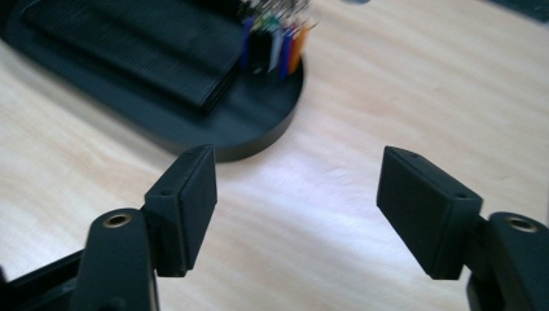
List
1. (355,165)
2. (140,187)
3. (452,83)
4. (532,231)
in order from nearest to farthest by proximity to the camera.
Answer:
(532,231), (140,187), (355,165), (452,83)

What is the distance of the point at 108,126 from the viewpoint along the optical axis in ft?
0.747

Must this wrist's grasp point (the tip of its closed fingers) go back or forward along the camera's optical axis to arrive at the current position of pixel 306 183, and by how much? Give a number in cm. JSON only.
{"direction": "forward", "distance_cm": 11.3}

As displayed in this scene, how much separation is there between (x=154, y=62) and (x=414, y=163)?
22.4 centimetres

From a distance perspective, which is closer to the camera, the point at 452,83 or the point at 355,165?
the point at 355,165

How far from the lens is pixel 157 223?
2.80 inches

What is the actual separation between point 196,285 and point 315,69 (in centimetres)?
21.4

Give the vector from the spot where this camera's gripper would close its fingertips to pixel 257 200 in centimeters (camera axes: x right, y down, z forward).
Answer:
(-2.2, 2.8, 10.3)

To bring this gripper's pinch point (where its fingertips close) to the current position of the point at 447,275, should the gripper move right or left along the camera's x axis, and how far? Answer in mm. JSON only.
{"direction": "right", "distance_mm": 37}

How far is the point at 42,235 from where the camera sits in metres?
0.190

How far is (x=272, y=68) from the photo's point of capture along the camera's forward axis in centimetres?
25.3

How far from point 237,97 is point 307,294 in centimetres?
16.7

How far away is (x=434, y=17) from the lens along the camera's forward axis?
1.079 feet

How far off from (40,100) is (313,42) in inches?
9.94

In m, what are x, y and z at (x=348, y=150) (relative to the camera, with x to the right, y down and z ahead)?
(0.064, -0.004, 0.242)

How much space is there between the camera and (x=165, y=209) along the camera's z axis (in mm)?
70

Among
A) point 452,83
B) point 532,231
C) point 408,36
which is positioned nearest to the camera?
point 532,231

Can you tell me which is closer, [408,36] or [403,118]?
[403,118]

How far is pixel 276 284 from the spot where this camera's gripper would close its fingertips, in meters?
0.115

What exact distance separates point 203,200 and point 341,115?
194 millimetres

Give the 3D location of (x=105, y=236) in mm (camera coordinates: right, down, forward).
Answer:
(-37, 18, 62)

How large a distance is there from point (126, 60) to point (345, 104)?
195mm

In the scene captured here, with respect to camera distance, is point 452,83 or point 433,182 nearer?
point 433,182

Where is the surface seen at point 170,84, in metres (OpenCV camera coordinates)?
(-0.085, -0.058, 0.231)

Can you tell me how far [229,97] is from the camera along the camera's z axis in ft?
0.820

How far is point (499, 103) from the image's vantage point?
11.20 inches

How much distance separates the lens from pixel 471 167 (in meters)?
0.249
